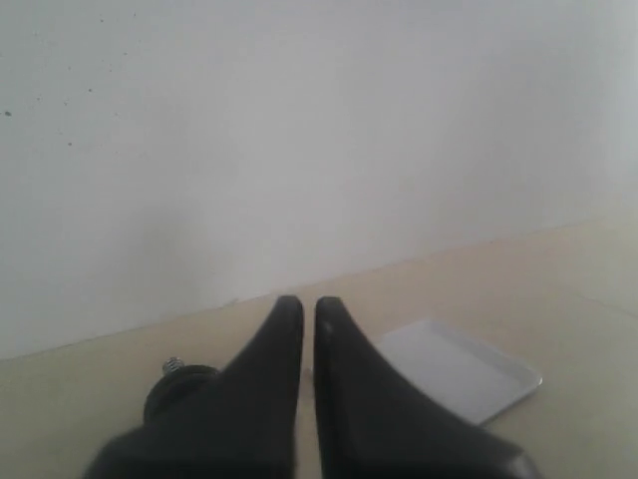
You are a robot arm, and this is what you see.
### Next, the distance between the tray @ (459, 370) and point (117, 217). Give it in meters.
0.495

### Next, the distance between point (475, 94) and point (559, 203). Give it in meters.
0.404

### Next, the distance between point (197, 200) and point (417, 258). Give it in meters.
0.474

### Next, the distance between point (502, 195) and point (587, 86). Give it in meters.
0.281

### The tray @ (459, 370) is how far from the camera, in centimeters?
63.7

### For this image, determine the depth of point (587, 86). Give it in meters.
1.022

